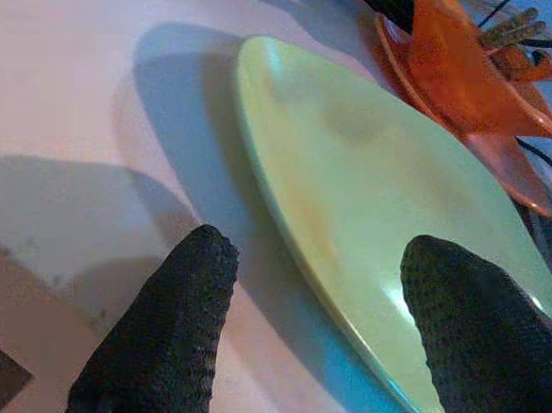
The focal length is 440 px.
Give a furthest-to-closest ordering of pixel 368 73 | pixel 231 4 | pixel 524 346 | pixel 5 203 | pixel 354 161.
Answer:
pixel 368 73, pixel 231 4, pixel 354 161, pixel 5 203, pixel 524 346

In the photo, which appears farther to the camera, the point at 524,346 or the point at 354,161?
the point at 354,161

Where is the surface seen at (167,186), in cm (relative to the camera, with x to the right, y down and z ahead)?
(-3.4, -0.6, 13.4)

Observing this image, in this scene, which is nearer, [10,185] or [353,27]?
[10,185]

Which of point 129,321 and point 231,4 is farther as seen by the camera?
point 231,4

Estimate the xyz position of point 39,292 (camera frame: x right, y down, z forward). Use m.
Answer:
(-0.053, 0.019, 0.095)

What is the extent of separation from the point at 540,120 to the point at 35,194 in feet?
1.149

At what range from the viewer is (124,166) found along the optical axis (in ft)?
0.422

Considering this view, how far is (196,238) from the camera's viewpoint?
0.096m

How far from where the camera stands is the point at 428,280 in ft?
0.288

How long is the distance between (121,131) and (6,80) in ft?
0.109

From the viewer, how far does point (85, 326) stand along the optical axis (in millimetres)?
94

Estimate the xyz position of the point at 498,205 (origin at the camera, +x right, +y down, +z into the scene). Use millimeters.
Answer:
(154, 0, 291)

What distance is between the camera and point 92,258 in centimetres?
10.4

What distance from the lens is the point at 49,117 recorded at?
123 millimetres

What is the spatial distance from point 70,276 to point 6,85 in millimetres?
62

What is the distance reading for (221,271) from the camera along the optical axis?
90 mm

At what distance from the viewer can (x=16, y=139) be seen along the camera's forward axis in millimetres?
112

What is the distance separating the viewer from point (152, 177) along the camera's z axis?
13.2 centimetres

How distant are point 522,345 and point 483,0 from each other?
53.0 centimetres

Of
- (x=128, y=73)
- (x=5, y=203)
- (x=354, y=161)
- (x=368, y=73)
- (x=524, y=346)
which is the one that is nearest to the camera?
(x=524, y=346)

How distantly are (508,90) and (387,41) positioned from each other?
0.099m

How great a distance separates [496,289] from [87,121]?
0.389ft
